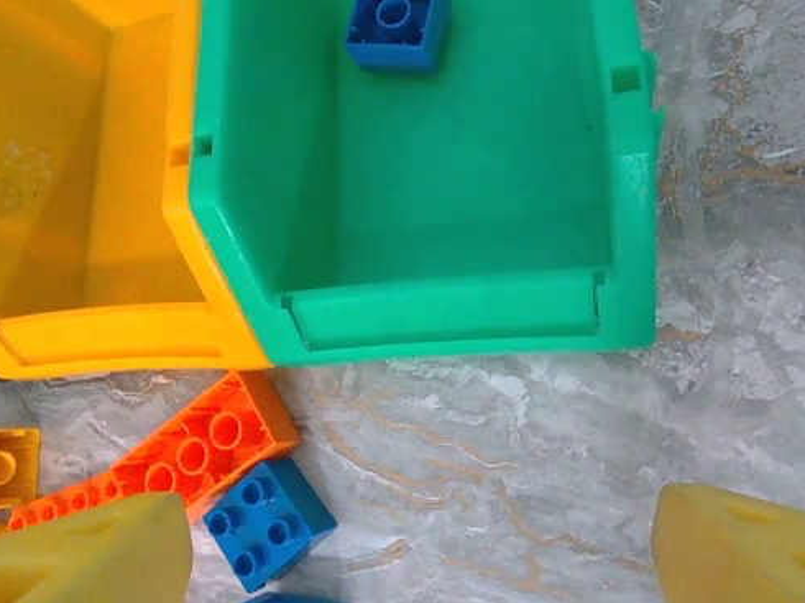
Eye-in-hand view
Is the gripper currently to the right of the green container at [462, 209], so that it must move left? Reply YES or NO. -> NO
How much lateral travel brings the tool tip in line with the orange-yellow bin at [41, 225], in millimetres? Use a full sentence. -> In the left-right direction, the orange-yellow bin at [41, 225] is displaced from the claw by 153 millimetres left.
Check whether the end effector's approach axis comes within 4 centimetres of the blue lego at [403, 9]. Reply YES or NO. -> NO
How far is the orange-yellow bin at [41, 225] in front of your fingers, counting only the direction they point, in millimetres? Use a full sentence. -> The orange-yellow bin at [41, 225] lies ahead of the gripper tips, along the gripper axis, by 176 millimetres.
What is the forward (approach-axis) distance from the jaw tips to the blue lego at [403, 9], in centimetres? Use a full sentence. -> Along where the gripper points, the separation between its tips and the blue lego at [403, 9] is 18.6 centimetres.
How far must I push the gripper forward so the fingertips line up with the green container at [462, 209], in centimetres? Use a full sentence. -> Counting only the direction the gripper points, the green container at [462, 209] is ahead of the jaw tips by 15.2 centimetres.
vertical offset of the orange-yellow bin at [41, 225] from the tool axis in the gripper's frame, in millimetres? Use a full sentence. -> For the arm to point straight at the orange-yellow bin at [41, 225], its up/down shift in gripper coordinates is 21 millimetres down.
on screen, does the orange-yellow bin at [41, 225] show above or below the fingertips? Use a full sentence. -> The orange-yellow bin at [41, 225] appears above the fingertips in the shot.
